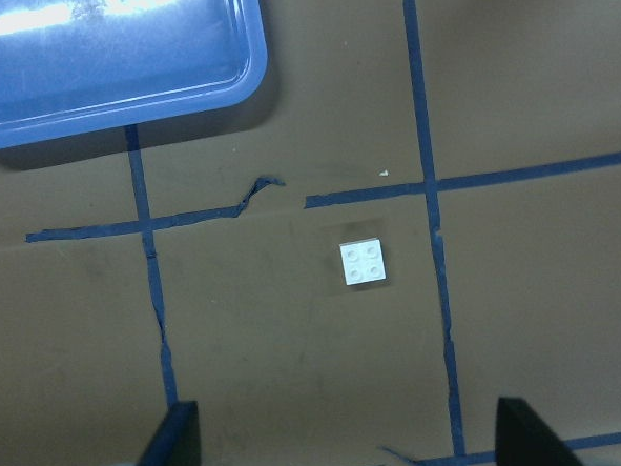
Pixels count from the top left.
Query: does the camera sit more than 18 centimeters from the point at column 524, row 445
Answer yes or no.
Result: No
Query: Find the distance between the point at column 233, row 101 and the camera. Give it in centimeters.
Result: 36.6 centimeters
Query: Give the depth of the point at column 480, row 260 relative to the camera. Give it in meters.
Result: 0.401 meters
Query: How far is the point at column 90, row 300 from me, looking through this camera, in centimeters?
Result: 40.7 centimeters
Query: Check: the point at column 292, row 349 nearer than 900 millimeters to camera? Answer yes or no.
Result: Yes
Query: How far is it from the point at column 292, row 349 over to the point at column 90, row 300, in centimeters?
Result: 17.4 centimeters
